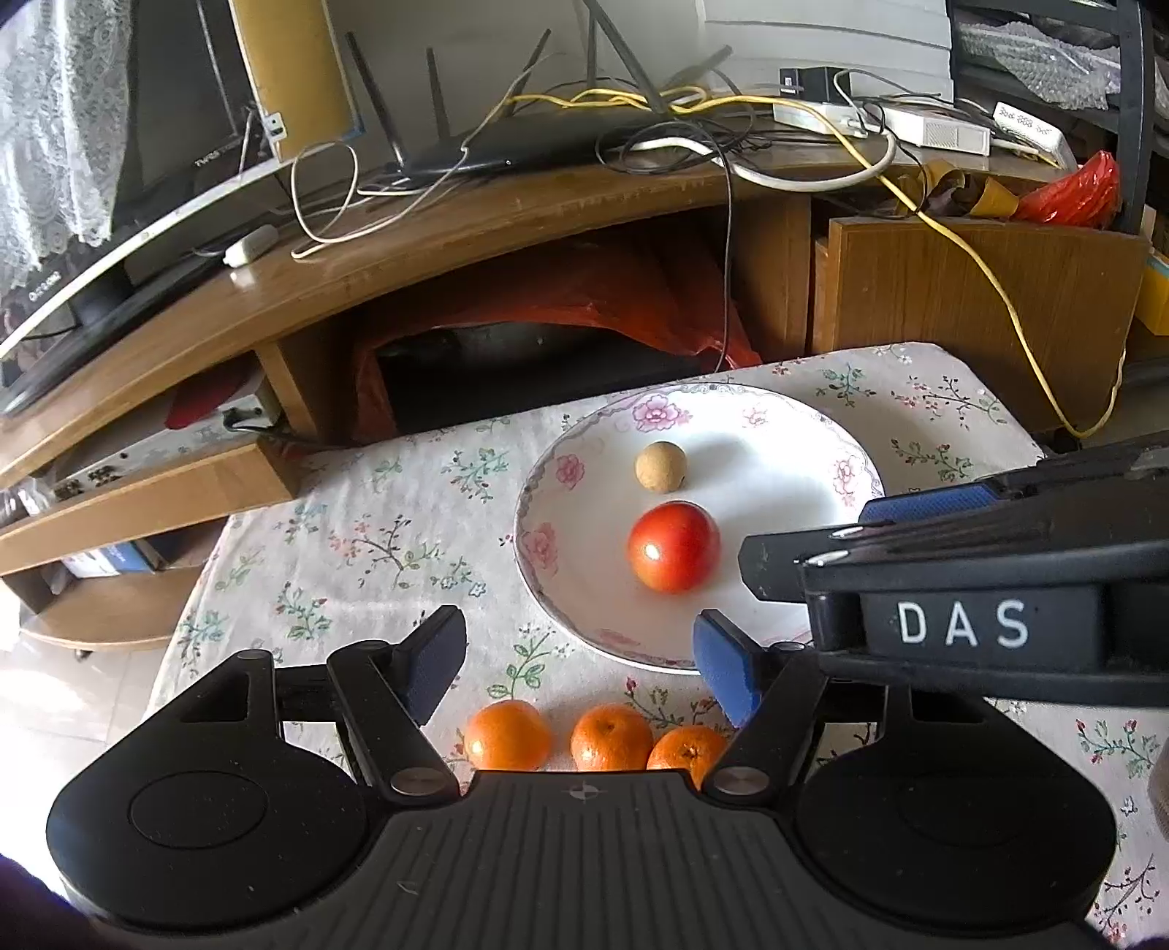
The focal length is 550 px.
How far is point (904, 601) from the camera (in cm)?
6.1
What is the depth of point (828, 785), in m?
0.056
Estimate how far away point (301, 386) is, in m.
0.365
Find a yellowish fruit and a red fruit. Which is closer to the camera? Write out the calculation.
Yellowish fruit: pixel (659, 466), depth ~ 28.6 cm
Red fruit: pixel (671, 549), depth ~ 23.3 cm
Comparison: 23.3 < 28.6
Closer to the camera: red fruit
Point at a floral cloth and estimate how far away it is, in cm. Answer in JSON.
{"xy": [395, 529], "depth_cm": 32.7}
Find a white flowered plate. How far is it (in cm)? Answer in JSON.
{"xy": [768, 463], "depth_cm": 29.4}
